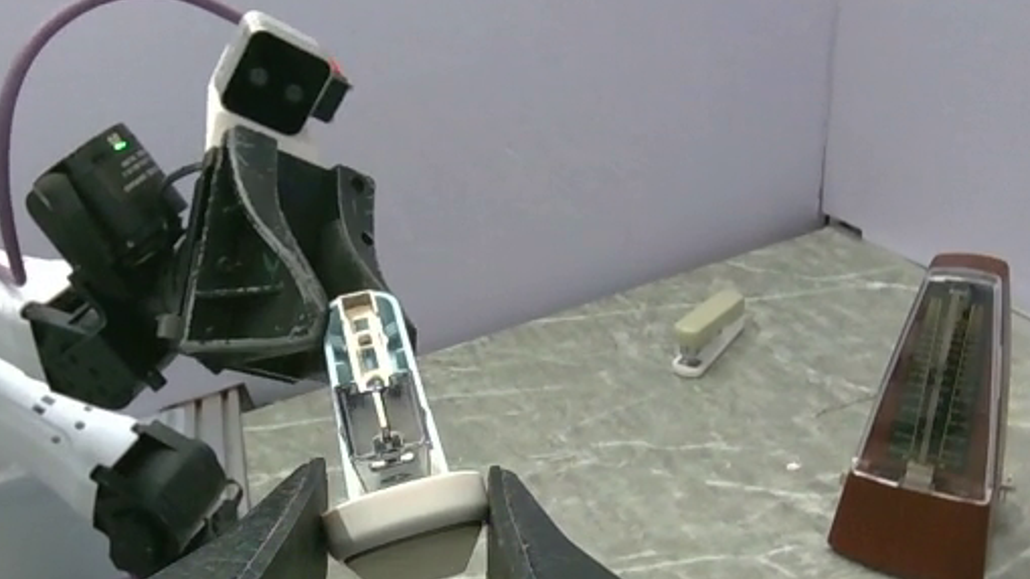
* **the brown wooden metronome at (921, 484) actual length (cm):** 21.2
